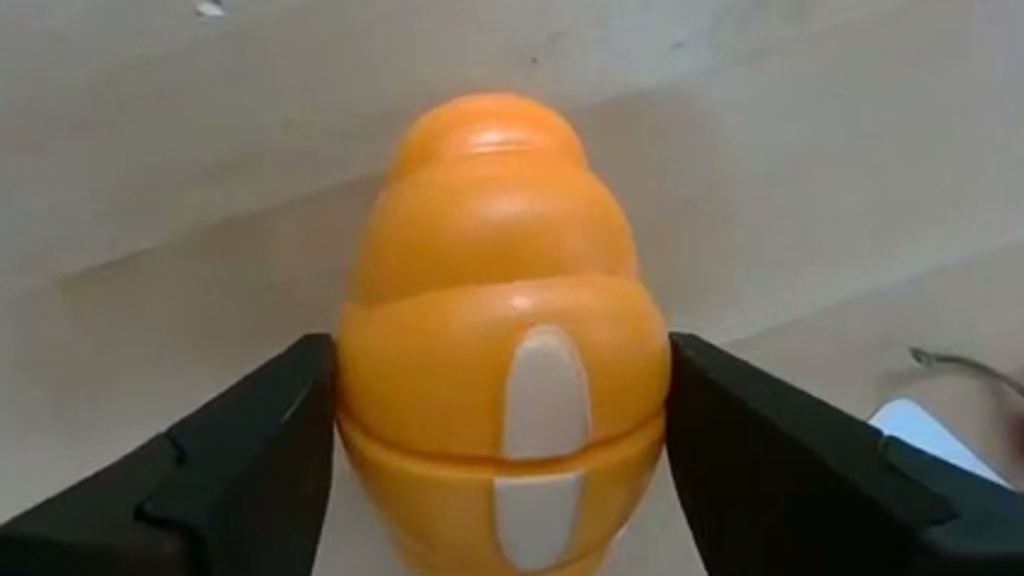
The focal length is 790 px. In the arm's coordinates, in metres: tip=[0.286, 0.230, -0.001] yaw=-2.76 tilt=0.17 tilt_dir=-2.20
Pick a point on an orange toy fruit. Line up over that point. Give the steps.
Orange toy fruit: at (502, 330)
Spot straight below the gripper: (513, 376)
Error right in the image ~ -0.006 m
Error up in the image ~ 0.014 m
Image right, in the arm's axes = (cos(yaw), sin(yaw)) = (cos(-2.76), sin(-2.76)) = (-0.928, -0.372)
Image up, in the arm's axes = (-sin(yaw), cos(yaw)) = (0.372, -0.928)
Move = error right * image right + error up * image up = -0.006 * (-0.928, -0.372) + 0.014 * (0.372, -0.928) = (0.011, -0.011) m
Goal = tip + move = (0.286, 0.230) + (0.011, -0.011) = (0.297, 0.219) m
Distance to move = sqrt(0.011**2 + (-0.011)**2) = 0.016 m
Lined up already (within 0.02 m)? 0.016 < 0.02, so yes
